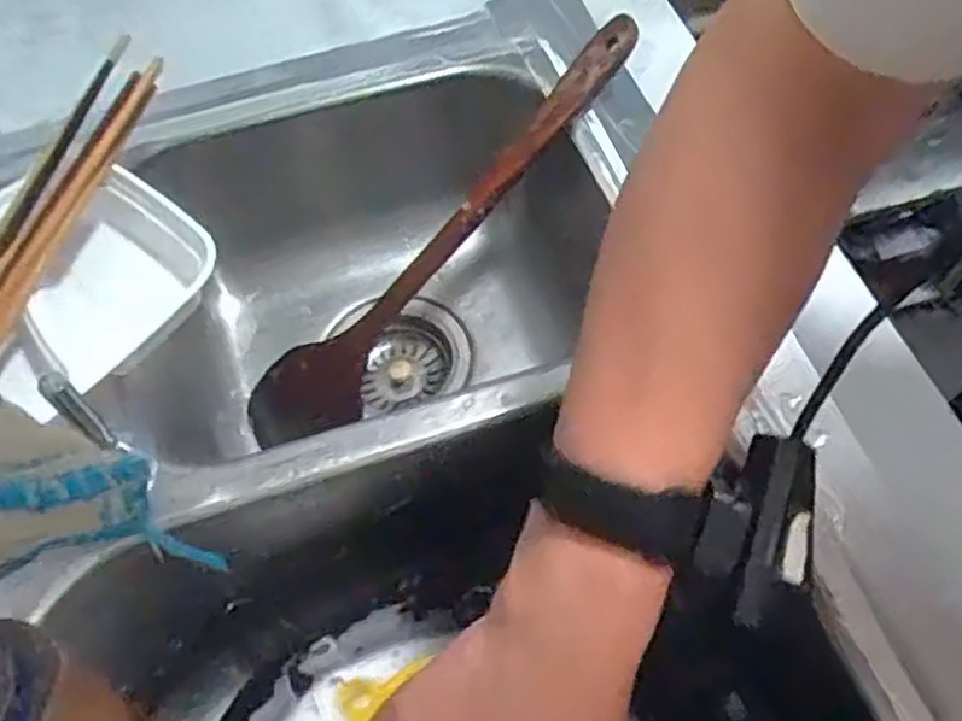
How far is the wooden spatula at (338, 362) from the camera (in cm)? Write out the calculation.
Edge pixels: (638, 37), (253, 434)
Physical size ≈ 37.0 cm
Apparent size = √((638 - 253)² + (434 - 37)²) = 553 px
Focal length ≈ 830 px
Distance = focal length · physical size / apparent size = 830 · 37.0 / 553 = 55.5 cm
